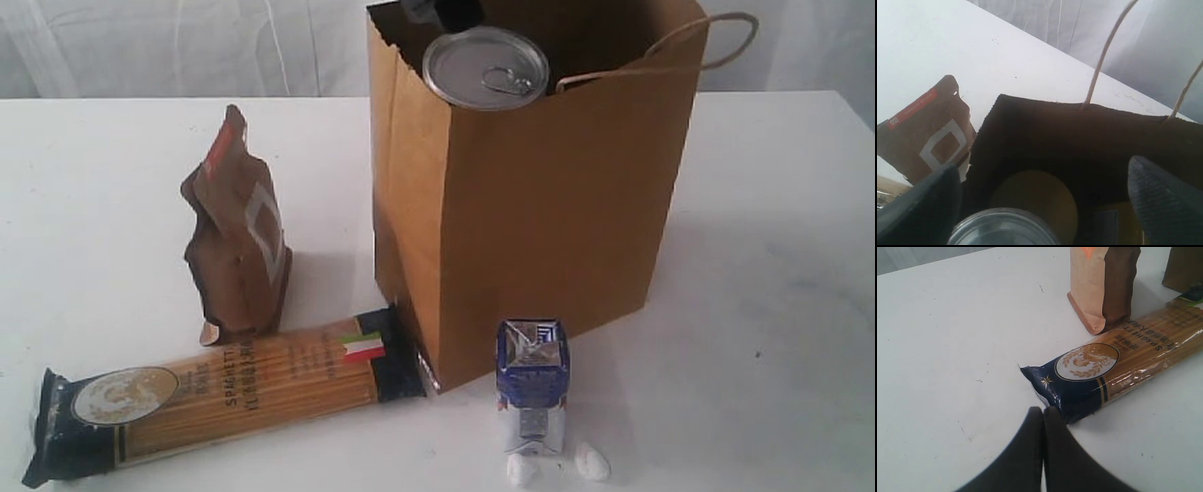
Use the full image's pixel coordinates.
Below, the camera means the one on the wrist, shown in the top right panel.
The in-plane displacement between the gripper axis and the tan jar lid @ (x=1035, y=199) amounts to 0.004 m left and 0.101 m down.
Looking through the camera, the tan jar lid @ (x=1035, y=199) is about 0.258 m away.
